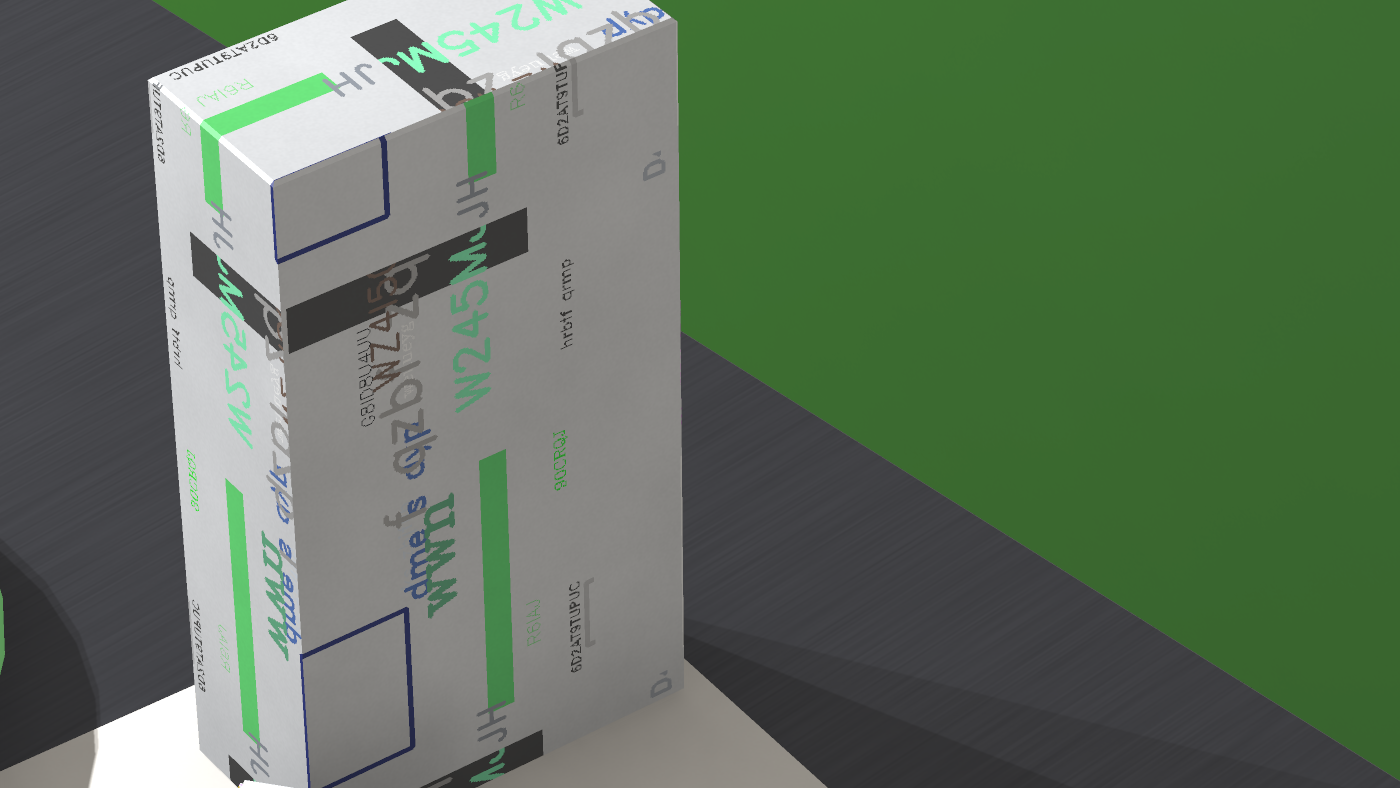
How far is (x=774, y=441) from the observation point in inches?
50.51

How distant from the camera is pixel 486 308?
44.07 inches

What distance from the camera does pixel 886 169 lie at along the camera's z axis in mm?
1411

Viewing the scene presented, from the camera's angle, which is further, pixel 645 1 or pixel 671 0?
pixel 671 0

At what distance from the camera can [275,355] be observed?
3.593ft

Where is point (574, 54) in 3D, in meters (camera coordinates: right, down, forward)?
(-0.024, -0.065, 1.101)

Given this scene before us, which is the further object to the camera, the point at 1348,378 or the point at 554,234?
the point at 1348,378

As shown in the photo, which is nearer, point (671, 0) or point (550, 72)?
point (550, 72)

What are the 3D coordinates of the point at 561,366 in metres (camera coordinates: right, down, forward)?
(-0.027, -0.005, 1.141)

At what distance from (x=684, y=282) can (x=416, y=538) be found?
36.5cm

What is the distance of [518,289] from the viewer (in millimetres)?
1122

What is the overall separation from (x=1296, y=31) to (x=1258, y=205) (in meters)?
0.052

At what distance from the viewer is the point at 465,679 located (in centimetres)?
117.0

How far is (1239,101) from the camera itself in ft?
4.269

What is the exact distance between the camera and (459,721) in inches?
46.29

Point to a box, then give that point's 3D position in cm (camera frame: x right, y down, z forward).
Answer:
(426, 384), at (-5.3, -0.2, 112.0)

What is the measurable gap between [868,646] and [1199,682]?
0.070 meters

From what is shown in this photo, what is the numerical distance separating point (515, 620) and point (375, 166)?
12.7 cm
